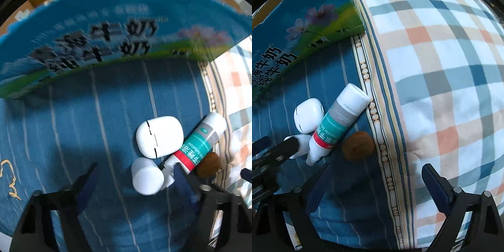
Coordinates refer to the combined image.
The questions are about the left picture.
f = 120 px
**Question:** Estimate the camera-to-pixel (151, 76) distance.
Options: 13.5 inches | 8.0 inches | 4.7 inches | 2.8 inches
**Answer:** 4.7 inches

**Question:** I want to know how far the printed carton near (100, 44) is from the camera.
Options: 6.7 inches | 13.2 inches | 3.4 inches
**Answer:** 3.4 inches

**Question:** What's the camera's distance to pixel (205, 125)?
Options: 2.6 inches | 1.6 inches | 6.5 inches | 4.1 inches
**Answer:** 4.1 inches

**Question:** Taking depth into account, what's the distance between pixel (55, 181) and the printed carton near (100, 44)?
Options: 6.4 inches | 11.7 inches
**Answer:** 6.4 inches

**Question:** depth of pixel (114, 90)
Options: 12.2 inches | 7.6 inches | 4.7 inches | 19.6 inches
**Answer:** 4.7 inches

